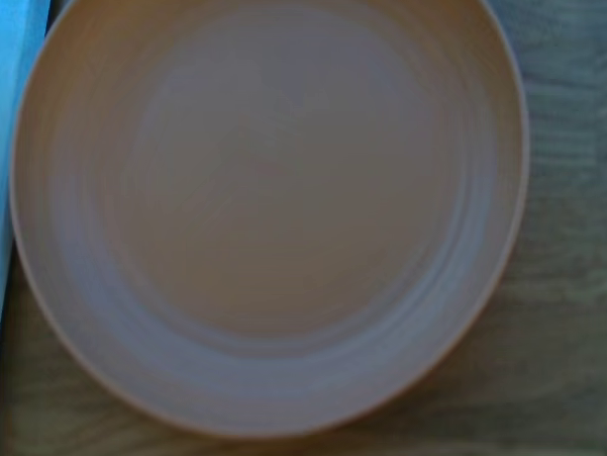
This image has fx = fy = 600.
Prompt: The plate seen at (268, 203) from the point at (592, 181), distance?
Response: 4.8 inches.

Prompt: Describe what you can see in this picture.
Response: A round, shallow dish in an orange-brown shade sits on a wood-grained surface, with its top edge cut off by the frame. Along the upper left edge there is a strip of something bright blue. The picture is rather dim and blurry.

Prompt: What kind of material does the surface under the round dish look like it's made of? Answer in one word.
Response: Wood

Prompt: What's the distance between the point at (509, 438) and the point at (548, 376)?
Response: 1.0 inches.

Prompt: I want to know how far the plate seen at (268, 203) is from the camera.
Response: 9.4 inches.

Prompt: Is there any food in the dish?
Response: No, the dish is empty.

